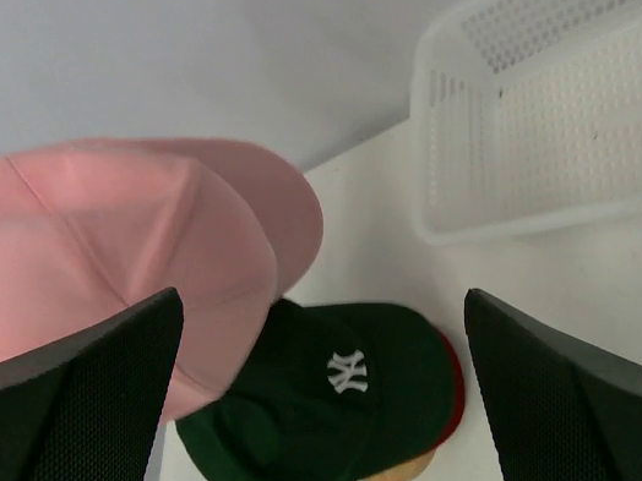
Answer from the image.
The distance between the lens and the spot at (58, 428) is 8.2 cm.
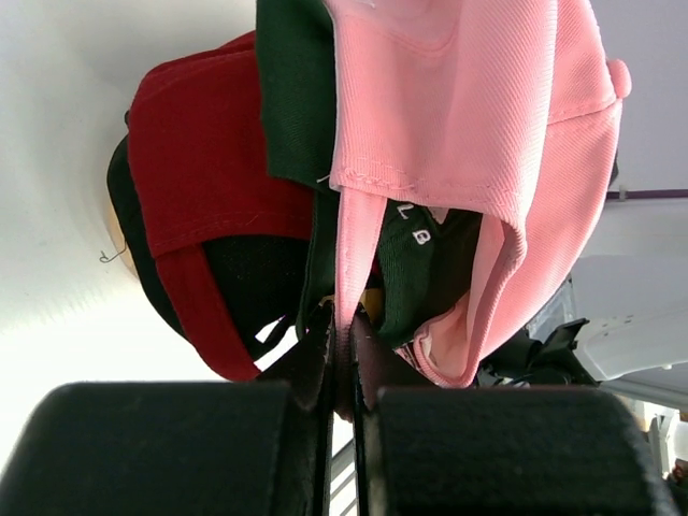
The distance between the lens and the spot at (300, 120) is 14.5 cm.
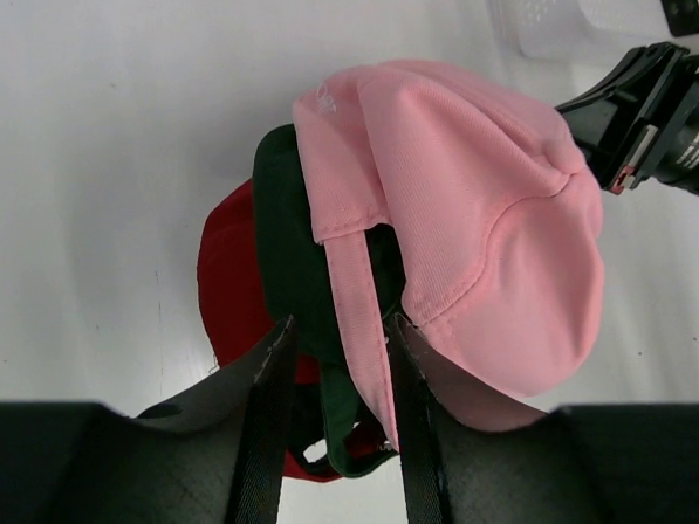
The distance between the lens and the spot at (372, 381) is 16.8 cm.
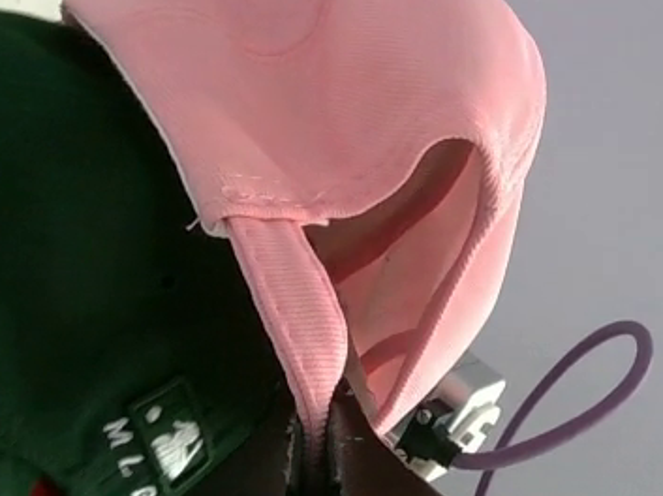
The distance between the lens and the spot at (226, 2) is 16.0 cm.
